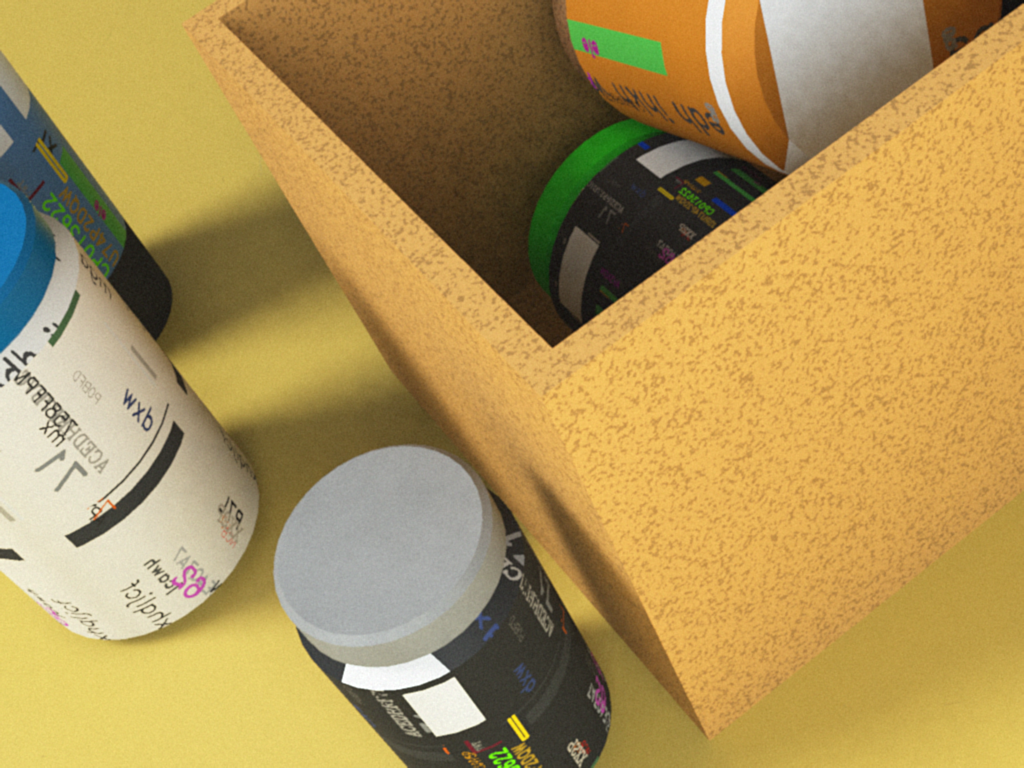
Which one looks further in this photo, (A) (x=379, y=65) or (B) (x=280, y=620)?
(B) (x=280, y=620)

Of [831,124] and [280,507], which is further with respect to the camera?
[280,507]

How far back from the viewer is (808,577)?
0.403 metres

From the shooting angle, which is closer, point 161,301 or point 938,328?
point 938,328

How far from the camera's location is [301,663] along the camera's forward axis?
488 mm

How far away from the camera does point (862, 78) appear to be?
0.381 metres

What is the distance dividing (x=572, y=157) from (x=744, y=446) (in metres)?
0.161

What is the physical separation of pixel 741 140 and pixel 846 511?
0.104 meters

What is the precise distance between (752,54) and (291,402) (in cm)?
26.1

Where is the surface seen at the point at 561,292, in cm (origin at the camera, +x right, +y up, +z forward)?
(1.6, 3.0, 47.7)

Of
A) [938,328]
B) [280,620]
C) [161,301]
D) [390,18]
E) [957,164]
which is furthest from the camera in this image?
[161,301]

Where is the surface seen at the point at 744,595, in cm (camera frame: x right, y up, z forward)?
(6.2, -5.7, 39.0)

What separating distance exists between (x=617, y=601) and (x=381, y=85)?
0.605 feet

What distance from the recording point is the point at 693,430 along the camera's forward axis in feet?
1.101

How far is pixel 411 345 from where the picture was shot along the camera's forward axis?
44.4 cm

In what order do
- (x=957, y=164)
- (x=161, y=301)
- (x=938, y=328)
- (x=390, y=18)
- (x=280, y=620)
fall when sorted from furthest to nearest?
(x=161, y=301) > (x=280, y=620) > (x=390, y=18) > (x=938, y=328) > (x=957, y=164)

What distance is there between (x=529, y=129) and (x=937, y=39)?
0.167 m

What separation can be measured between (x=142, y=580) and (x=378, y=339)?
0.117 meters

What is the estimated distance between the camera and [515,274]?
551 mm

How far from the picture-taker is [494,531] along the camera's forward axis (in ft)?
1.178

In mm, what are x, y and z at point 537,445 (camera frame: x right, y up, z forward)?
(6, -15, 349)

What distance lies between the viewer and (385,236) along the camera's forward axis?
1.139 feet

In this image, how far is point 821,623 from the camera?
423mm
